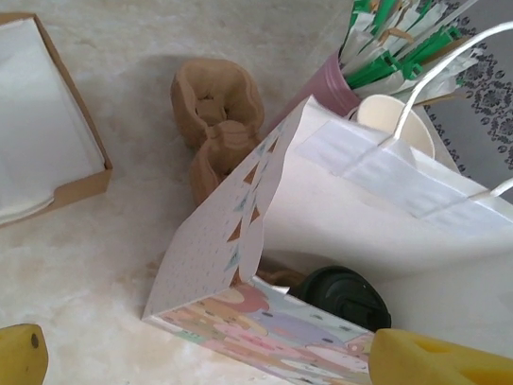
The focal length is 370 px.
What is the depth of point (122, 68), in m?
0.496
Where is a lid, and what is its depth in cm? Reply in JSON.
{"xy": [334, 288], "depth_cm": 32.7}
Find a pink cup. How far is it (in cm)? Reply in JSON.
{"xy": [328, 85], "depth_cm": 42.1}
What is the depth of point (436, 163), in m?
0.220
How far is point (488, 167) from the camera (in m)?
0.695
